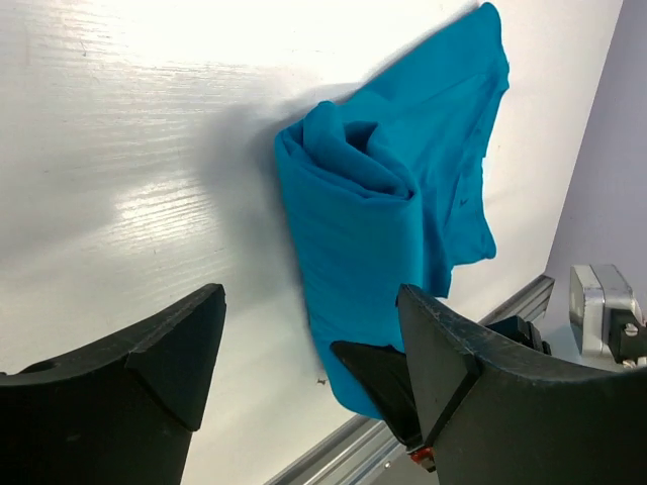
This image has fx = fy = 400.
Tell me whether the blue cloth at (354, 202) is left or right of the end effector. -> right
